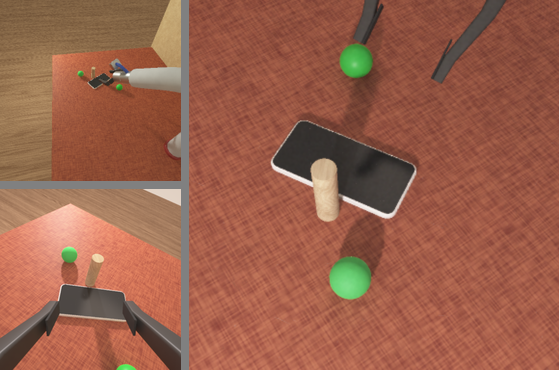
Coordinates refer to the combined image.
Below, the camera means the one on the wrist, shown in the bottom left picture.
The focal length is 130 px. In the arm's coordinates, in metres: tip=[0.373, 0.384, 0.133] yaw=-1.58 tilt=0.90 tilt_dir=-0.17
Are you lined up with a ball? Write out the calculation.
Ball: at (69, 254)
Going straight down, the gripper lands at: (78, 334)
Gap right in the picture ≈ -0.036 m
Gap up in the picture ≈ 0.170 m
Picture right, in the arm's axes = (cos(yaw), sin(yaw)) = (cos(-1.58), sin(-1.58)) = (-0.009, -1.000)
Picture up, in the arm's axes = (-sin(yaw), cos(yaw)) = (1.000, -0.009)
Move = gap right × picture right + gap up × picture up = -0.036 × (-0.009, -1.000) + 0.170 × (1.000, -0.009) = (0.170, 0.034) m
Target = tip + move = (0.373, 0.384) + (0.170, 0.034) = (0.543, 0.418) m
Length of the move = √(0.170² + 0.034²) = 0.173 m
Lined up (within 0.02 m)? 0.173 ≥ 0.02, so no
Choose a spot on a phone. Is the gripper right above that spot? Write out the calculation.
Phone: at (91, 303)
Going straight down, the gripper lands at: (78, 334)
Gap right in the picture ≈ 0.022 m
Gap up in the picture ≈ 0.061 m
Picture right, in the arm's axes = (cos(yaw), sin(yaw)) = (cos(-1.58), sin(-1.58)) = (-0.009, -1.000)
Picture up, in the arm's axes = (-sin(yaw), cos(yaw)) = (1.000, -0.009)
Move = gap right × picture right + gap up × picture up = 0.022 × (-0.009, -1.000) + 0.061 × (1.000, -0.009) = (0.061, -0.023) m
Target = tip + move = (0.373, 0.384) + (0.061, -0.023) = (0.434, 0.361) m
Length of the move = √(0.061² + (-0.023)²) = 0.065 m
Lined up (within 0.02 m)? 0.065 ≥ 0.02, so no
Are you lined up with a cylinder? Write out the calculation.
Cylinder: at (94, 269)
Going straight down, the gripper lands at: (78, 334)
Gap right in the picture ≈ 0.017 m
Gap up in the picture ≈ 0.109 m
Picture right, in the arm's axes = (cos(yaw), sin(yaw)) = (cos(-1.58), sin(-1.58)) = (-0.009, -1.000)
Picture up, in the arm's axes = (-sin(yaw), cos(yaw)) = (1.000, -0.009)
Move = gap right × picture right + gap up × picture up = 0.017 × (-0.009, -1.000) + 0.109 × (1.000, -0.009) = (0.109, -0.018) m
Target = tip + move = (0.373, 0.384) + (0.109, -0.018) = (0.482, 0.366) m
Length of the move = √(0.109² + (-0.018)²) = 0.110 m
Lined up (within 0.02 m)? 0.110 ≥ 0.02, so no
